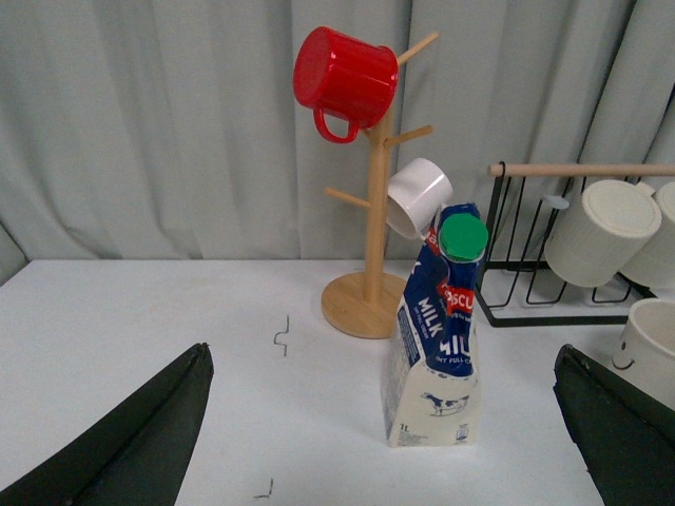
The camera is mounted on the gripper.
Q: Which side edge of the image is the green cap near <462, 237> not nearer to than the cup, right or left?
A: left
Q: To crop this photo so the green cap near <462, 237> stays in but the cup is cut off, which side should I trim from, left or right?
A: left
